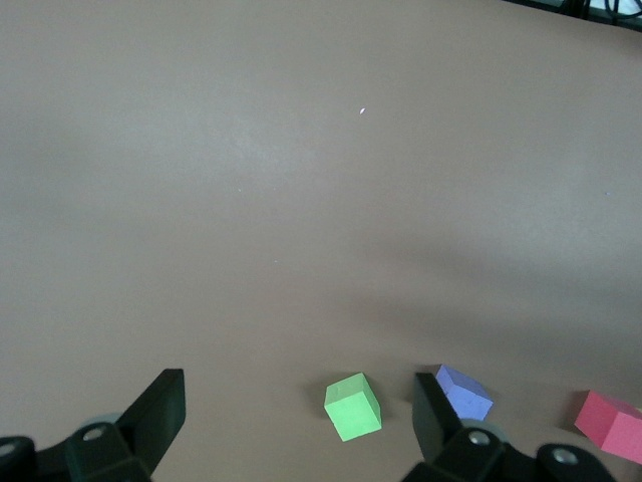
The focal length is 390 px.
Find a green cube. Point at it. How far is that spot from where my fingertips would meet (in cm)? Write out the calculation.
Where the fingertips would meet: at (299, 392), depth ≈ 16.4 cm
Green cube: at (351, 404), depth ≈ 53.3 cm
Ahead = object depth − fingertip depth = 53.3 − 16.4 = 36.9 cm
Right of the fingertips ≈ 4.8 cm
Down from the fingertips ≈ 15.6 cm
Straight-line distance = √(ahead² + right² + down²) = √(36.9² + 4.8² + 15.6²) = 40.3 cm
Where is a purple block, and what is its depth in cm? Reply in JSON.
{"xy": [466, 396], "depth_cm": 52.3}
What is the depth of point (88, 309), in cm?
60.0
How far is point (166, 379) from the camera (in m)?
0.139
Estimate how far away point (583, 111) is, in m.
0.528
